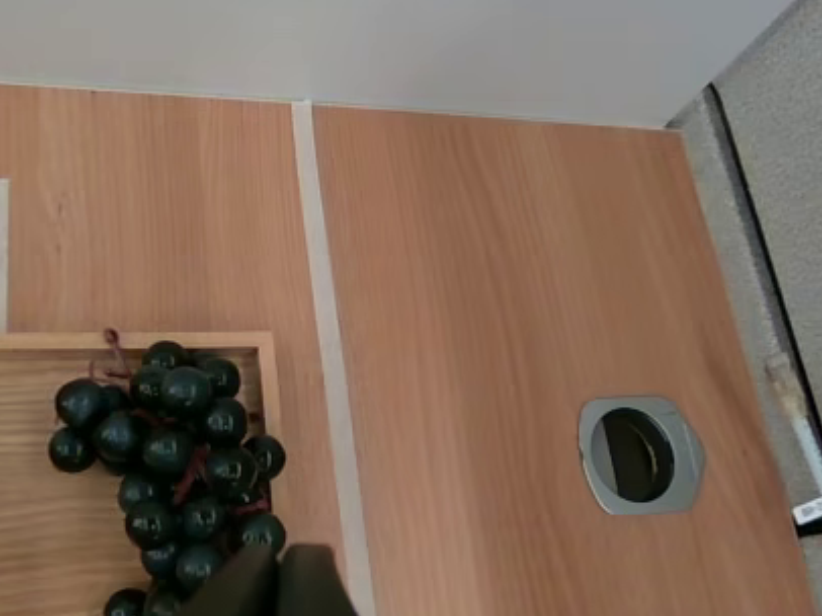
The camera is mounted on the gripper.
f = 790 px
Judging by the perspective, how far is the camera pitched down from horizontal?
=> roughly 60 degrees
